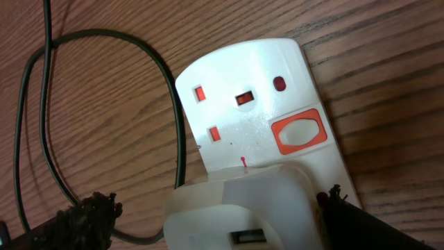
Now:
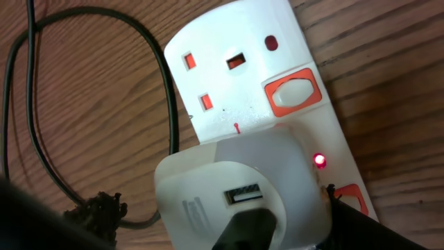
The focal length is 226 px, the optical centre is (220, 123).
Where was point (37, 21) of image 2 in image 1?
[53, 38]
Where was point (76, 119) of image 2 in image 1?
[87, 133]
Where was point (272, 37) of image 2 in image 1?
[281, 78]
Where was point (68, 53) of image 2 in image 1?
[81, 71]
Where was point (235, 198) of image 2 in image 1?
[240, 238]
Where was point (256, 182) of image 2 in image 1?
[260, 228]
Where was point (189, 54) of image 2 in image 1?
[199, 87]
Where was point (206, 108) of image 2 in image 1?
[214, 140]
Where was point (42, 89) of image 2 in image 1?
[55, 102]
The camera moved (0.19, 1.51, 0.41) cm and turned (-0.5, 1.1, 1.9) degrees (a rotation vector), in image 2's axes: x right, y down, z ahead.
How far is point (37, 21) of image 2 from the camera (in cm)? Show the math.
Same point in image 1: (53, 38)
Lens distortion: small
Corrected for the turn = (53, 38) rotated by (0.5, -1.1, -1.9) degrees = (43, 40)
Shift in y = 40 − 21 = 19 px
Pixels from centre = 40 − 123 = -83 px
Depth = (focal length × move down − pixels from centre × move ahead) / shift = (226 × 1.51 − (-83) × 0.41) / 19 = (341.26 − (-34.03)) / 19 = 375.29 / 19 = 19.8 cm
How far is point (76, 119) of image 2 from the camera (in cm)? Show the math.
Same point in image 1: (87, 133)
Lens distortion: small
Corrected for the turn = (87, 133) rotated by (0.5, -1.1, -1.9) degrees = (82, 136)
Shift in y = 136 − 119 = 17 px
Pixels from centre = 136 − 123 = 13 px
Depth = (focal length × move down − pixels from centre × move ahead) / shift = (226 × 1.51 − 13 × 0.41) / 17 = (341.26 − 5.33) / 17 = 335.93 / 17 = 19.8 cm
